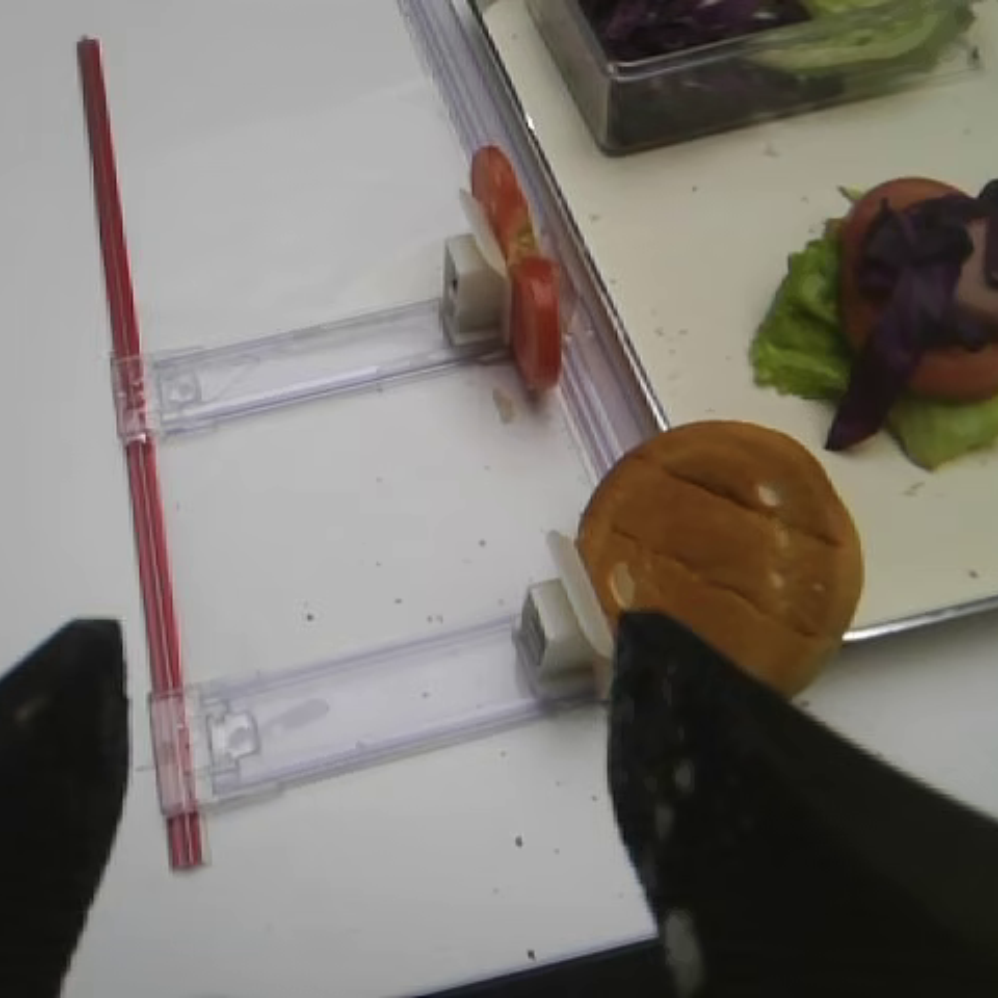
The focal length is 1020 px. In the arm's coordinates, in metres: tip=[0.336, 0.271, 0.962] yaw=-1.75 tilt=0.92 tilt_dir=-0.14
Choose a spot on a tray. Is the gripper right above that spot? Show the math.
Tray: pixel (942, 603)
Where the gripper would land: (395, 912)
Gap right in the image ≈ 0.178 m
Gap up in the image ≈ 0.088 m
Image right, in the arm's axes = (cos(yaw), sin(yaw)) = (cos(-1.75), sin(-1.75)) = (-0.178, -0.984)
Image up, in the arm's axes = (-sin(yaw), cos(yaw)) = (0.984, -0.178)
Move = gap right × image right + gap up × image up = 0.178 × (-0.178, -0.984) + 0.088 × (0.984, -0.178) = (0.055, -0.191) m
New position = tip + move = (0.336, 0.271) + (0.055, -0.191) = (0.391, 0.080) m
Length of the move = √(0.055² + (-0.191)²) = 0.199 m
Lined up (within 0.02 m)? 0.199 ≥ 0.02, so no
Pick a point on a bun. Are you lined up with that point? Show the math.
Bun: pixel (720, 549)
Where the gripper would land: (395, 912)
Gap right in the image ≈ 0.096 m
Gap up in the image ≈ 0.088 m
Image right, in the arm's axes = (cos(yaw), sin(yaw)) = (cos(-1.75), sin(-1.75)) = (-0.178, -0.984)
Image up, in the arm's axes = (-sin(yaw), cos(yaw)) = (0.984, -0.178)
Move = gap right × image right + gap up × image up = 0.096 × (-0.178, -0.984) + 0.088 × (0.984, -0.178) = (0.070, -0.110) m
New position = tip + move = (0.336, 0.271) + (0.070, -0.110) = (0.406, 0.161) m
Length of the move = √(0.070² + (-0.110)²) = 0.130 m
Lined up (within 0.02 m)? 0.130 ≥ 0.02, so no
